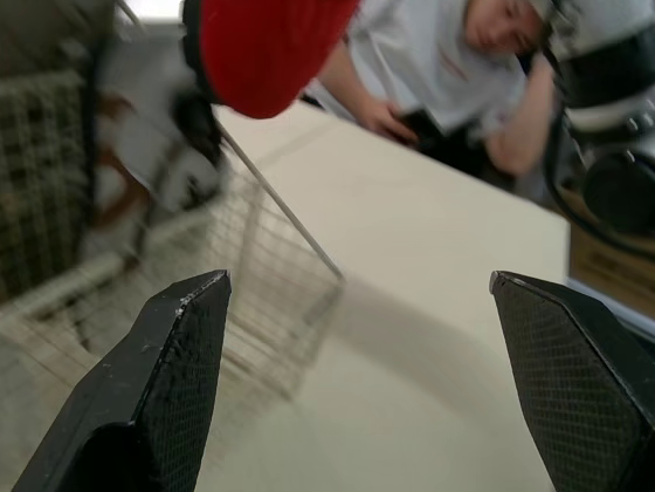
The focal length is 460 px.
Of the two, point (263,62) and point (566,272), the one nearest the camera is point (263,62).
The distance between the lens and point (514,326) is 0.089 m.
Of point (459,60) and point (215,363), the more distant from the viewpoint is point (459,60).
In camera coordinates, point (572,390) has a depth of 0.071 m.
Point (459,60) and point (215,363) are 1.063 m apart.
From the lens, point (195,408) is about 0.074 m away.
